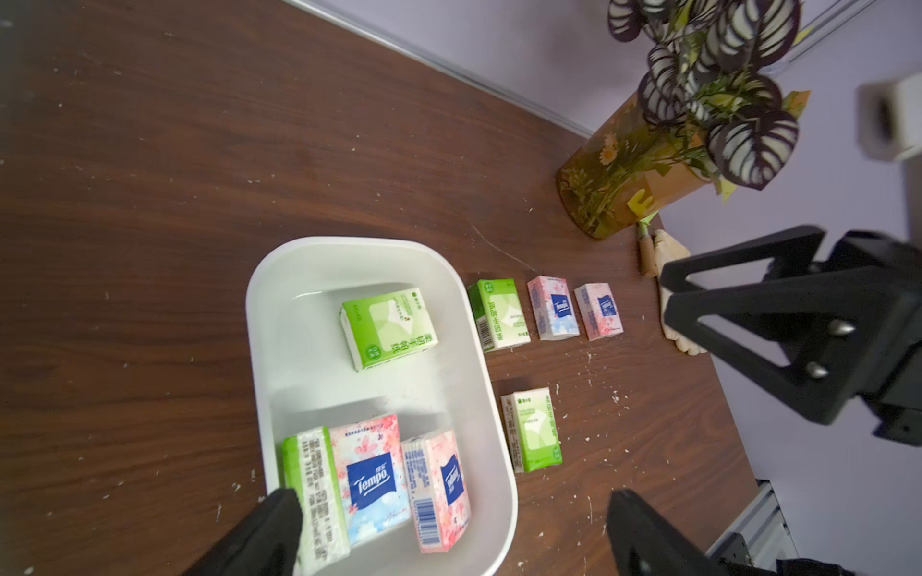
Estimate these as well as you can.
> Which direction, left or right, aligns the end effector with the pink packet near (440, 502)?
Left.
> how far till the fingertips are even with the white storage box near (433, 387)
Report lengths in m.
Approximately 0.186 m.
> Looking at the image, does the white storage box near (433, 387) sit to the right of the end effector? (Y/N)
N
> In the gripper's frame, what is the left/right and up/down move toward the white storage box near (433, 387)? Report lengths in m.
You'd move 0.026 m left and 0.114 m down.
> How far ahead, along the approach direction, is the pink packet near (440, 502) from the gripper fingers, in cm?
Around 9.0 cm to go.
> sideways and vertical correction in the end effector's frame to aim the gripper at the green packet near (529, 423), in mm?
It's 71 mm right and 157 mm down.
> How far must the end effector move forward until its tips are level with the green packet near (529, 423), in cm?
About 18.6 cm along the axis.
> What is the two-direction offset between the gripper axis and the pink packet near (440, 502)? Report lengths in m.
Move 0.015 m left and 0.135 m down.
